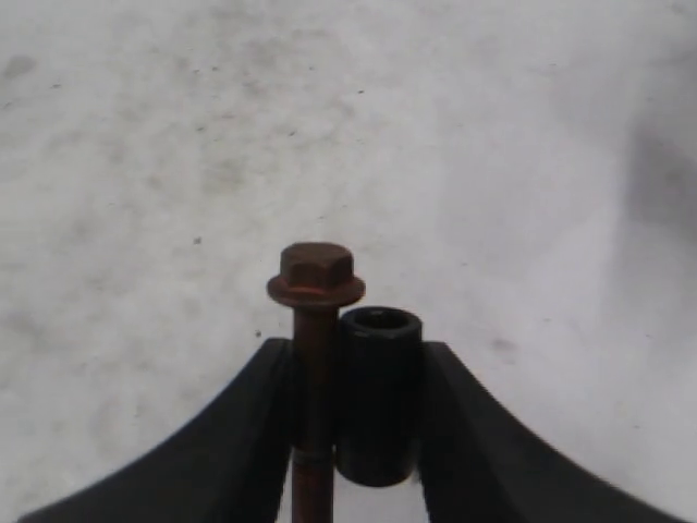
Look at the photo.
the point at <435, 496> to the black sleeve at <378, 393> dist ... 2.1 cm
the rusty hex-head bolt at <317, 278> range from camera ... 10.8 cm
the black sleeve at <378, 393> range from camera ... 10.9 cm
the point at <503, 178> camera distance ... 24.4 cm
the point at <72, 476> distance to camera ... 17.8 cm
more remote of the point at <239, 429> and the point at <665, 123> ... the point at <665, 123>
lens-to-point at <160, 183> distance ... 23.5 cm
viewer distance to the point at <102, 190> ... 23.2 cm
